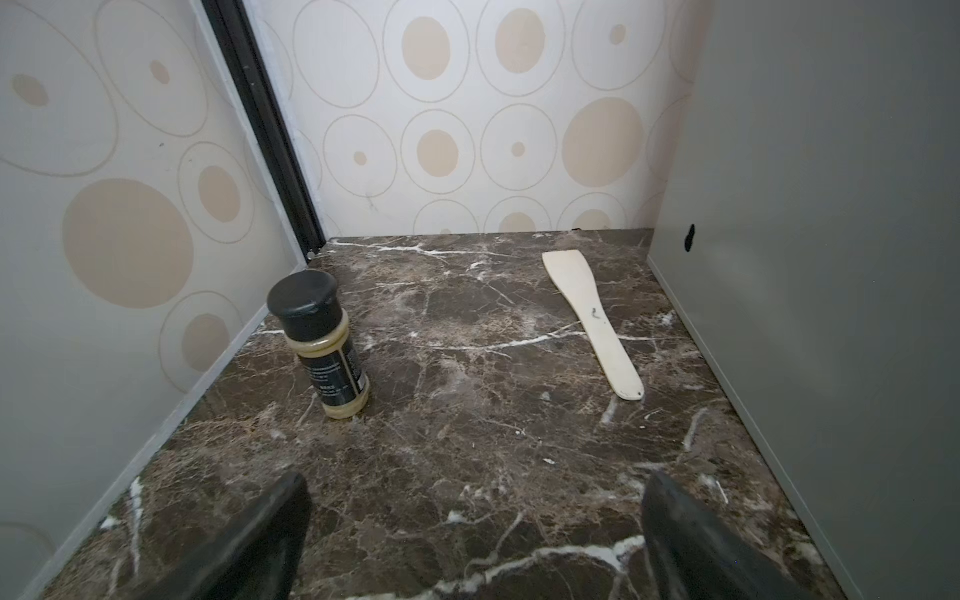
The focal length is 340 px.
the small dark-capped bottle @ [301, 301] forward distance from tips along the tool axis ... 121 mm
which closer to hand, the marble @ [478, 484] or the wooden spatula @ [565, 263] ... the marble
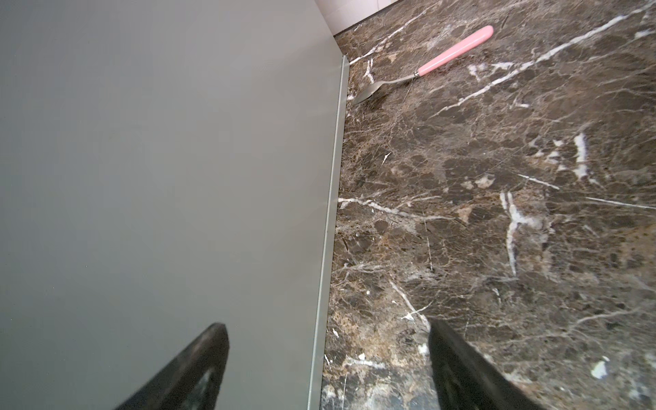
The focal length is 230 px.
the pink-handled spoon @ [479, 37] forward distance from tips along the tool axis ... 251 mm
